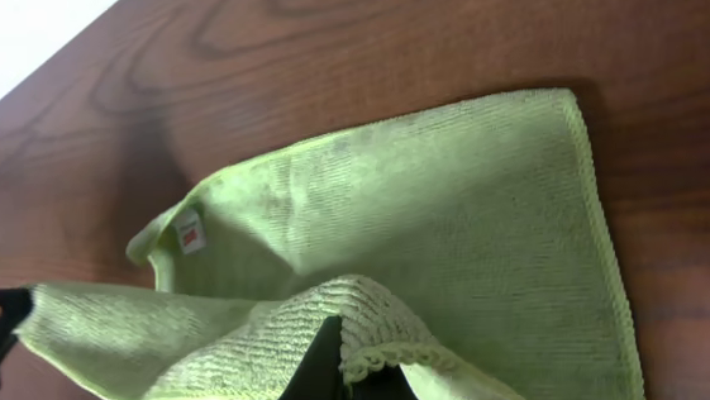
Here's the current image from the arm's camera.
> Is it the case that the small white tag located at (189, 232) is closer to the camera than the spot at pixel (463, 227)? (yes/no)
no
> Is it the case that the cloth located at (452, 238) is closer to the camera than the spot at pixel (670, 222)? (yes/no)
no
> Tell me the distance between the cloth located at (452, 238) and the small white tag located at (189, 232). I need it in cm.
around 19.2 cm
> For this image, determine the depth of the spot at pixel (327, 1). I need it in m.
around 0.245 m
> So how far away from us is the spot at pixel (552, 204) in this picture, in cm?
around 16.0 cm
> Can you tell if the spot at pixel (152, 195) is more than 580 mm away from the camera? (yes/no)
no
